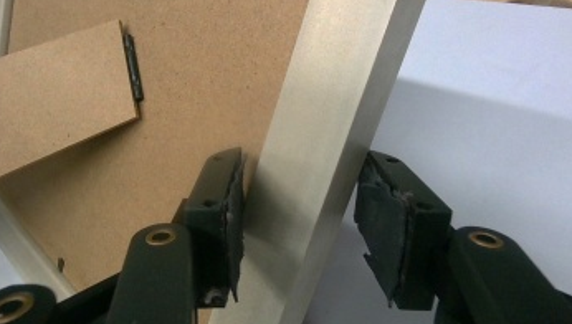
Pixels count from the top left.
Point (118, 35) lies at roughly 15.0 centimeters from the camera.
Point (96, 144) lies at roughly 16.9 centimeters from the camera.
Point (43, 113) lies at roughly 15.0 centimeters from the camera.
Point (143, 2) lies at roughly 14.4 centimeters from the camera.
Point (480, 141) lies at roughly 19.1 centimeters from the camera.
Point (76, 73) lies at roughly 14.9 centimeters from the camera.
